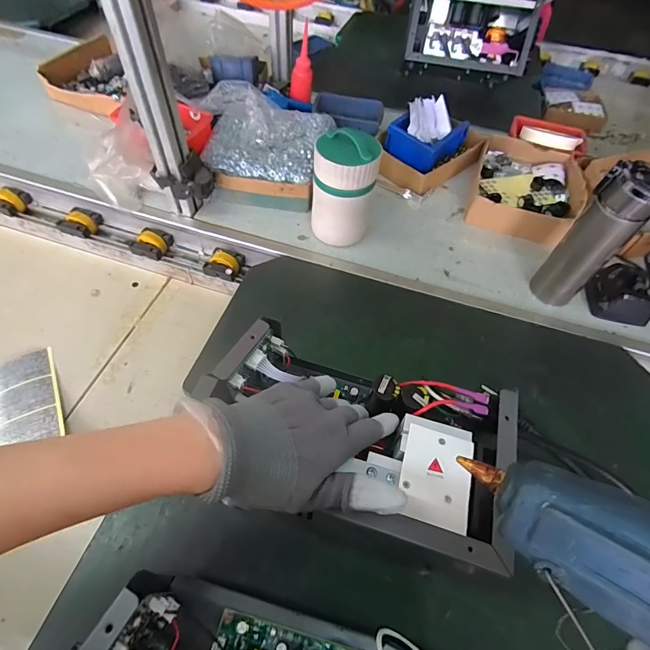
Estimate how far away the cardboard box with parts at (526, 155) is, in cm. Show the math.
Opposite edges: (474, 172), (585, 207)
True size ≈ 22.4 cm
Size in the image = sqrt((585 - 474)^2 + (207 - 172)^2) = 116 px
Focal length ≈ 370 px
Depth = focal length * true size / size in the image = 370 * 22.4 / 116 = 71.4 cm
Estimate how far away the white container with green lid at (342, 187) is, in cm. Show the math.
Opposite edges: (352, 129), (329, 245)
True size ≈ 18.2 cm
Size in the image = sqrt((352 - 329)^2 + (245 - 129)^2) = 118 px
Depth = focal length * true size / size in the image = 370 * 18.2 / 118 = 57.1 cm
